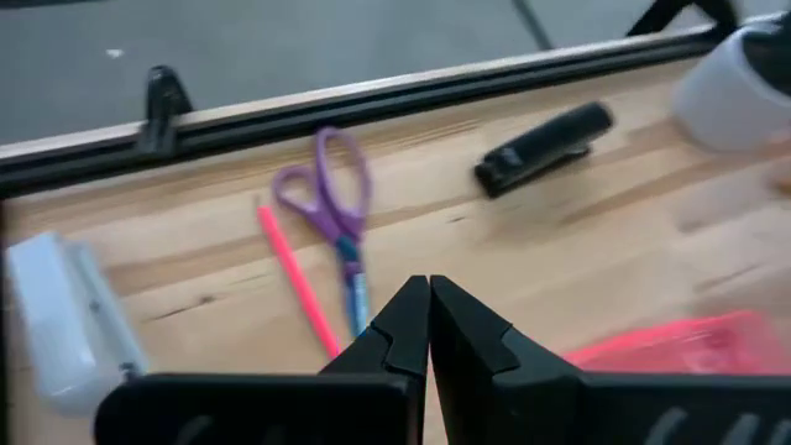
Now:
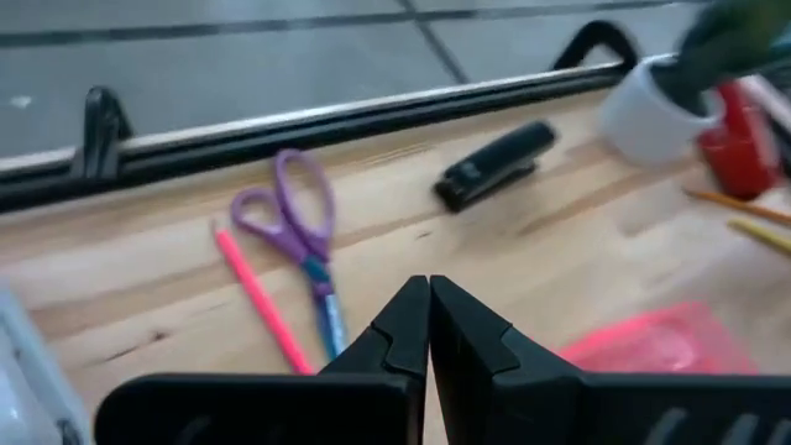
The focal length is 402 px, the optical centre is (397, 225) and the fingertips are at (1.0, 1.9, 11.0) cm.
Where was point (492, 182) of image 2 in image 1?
[535, 168]
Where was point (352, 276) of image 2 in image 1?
[383, 256]
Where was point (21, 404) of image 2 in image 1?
[96, 349]
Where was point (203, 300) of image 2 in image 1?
[245, 270]
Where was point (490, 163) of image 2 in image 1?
[531, 150]
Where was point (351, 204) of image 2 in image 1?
[392, 183]
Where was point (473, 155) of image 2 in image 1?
[515, 139]
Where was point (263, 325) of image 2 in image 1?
[296, 300]
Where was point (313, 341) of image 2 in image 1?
[340, 317]
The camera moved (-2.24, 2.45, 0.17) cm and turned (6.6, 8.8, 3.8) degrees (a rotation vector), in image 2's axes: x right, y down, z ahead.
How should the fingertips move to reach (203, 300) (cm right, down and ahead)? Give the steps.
In image 1: (245, 270)
Lens distortion: small
Corrected for the turn = (245, 270) rotated by (-6.6, -8.8, -3.8) degrees = (170, 336)
Parallax in y = 336 - 300 = 36 px
Pixels from centre = 336 - 225 = 111 px
Depth = (focal length * move down - pixels from centre * move ahead) / parallax = (402 * 2.45 - 111 * 0.17) / 36 = (984.9 - 18.87) / 36 = 966.03 / 36 = 26.8 cm
Right of the camera: about -13.1 cm
Down from the camera: about 5.1 cm
From the fingertips = (right, down, depth) - fingertips = (-13.1, 5.1, 26.8) - (1.0, 1.9, 11.0) = (-14.1, 3.2, 15.8) cm
If I closed now, would that point be between the fingertips? no
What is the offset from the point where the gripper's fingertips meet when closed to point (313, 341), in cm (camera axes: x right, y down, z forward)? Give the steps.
In image 1: (340, 317)
Lens distortion: small
Corrected for the turn = (340, 317) rotated by (-6.6, -8.8, -3.8) degrees = (280, 377)
Parallax in y = 377 - 341 = 36 px
Pixels from centre = 377 - 225 = 152 px
Depth = (focal length * move down - pixels from centre * move ahead) / parallax = (402 * 2.45 - 152 * 0.17) / 36 = (984.9 - 25.84) / 36 = 959.06 / 36 = 26.6 cm
Right of the camera = (x - centre x) * depth / focal length = (313 - 397) * 26.6 / 402 = -5.6 cm
Down from the camera = (y - centre y) * depth / focal length = (341 - 225) * 26.6 / 402 = 7.7 cm
From the fingertips = (right, down, depth) - fingertips = (-5.6, 7.7, 26.6) - (1.0, 1.9, 11.0) = (-6.6, 5.8, 15.6) cm
If I closed now, would that point be between the fingertips? no
